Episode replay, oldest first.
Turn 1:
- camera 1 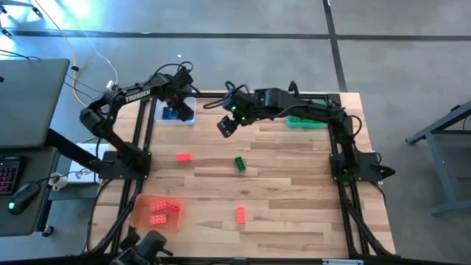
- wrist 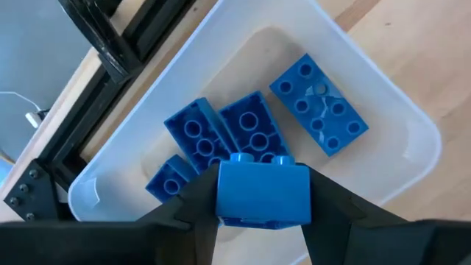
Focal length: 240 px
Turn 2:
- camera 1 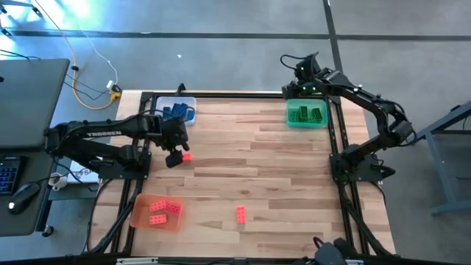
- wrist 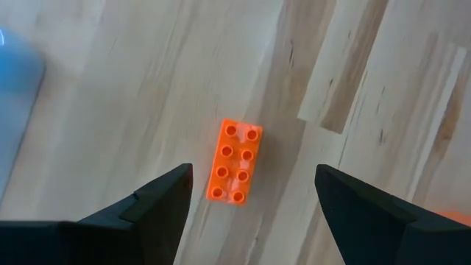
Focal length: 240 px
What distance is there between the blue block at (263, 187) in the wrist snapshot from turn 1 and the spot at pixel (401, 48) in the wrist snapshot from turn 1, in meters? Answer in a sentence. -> The Euclidean distance from the blue block at (263, 187) in the wrist snapshot from turn 1 to the spot at pixel (401, 48) in the wrist snapshot from turn 1 measures 0.148 m.
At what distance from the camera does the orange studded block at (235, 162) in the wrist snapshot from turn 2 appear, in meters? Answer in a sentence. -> The distance from the camera to the orange studded block at (235, 162) in the wrist snapshot from turn 2 is 0.184 m.
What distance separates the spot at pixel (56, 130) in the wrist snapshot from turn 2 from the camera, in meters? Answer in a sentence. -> Looking through the camera, the spot at pixel (56, 130) in the wrist snapshot from turn 2 is about 0.191 m away.
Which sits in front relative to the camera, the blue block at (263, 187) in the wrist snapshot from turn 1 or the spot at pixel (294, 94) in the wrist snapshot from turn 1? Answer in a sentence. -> When the blue block at (263, 187) in the wrist snapshot from turn 1 and the spot at pixel (294, 94) in the wrist snapshot from turn 1 are compared by distance to the camera, the closer is the blue block at (263, 187) in the wrist snapshot from turn 1.
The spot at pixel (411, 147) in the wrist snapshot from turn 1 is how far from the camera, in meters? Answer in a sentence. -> The estimated depth of the spot at pixel (411, 147) in the wrist snapshot from turn 1 from the camera is 0.170 m.
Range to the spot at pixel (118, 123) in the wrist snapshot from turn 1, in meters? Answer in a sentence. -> From where the picture was taken, the spot at pixel (118, 123) in the wrist snapshot from turn 1 is about 0.207 m away.
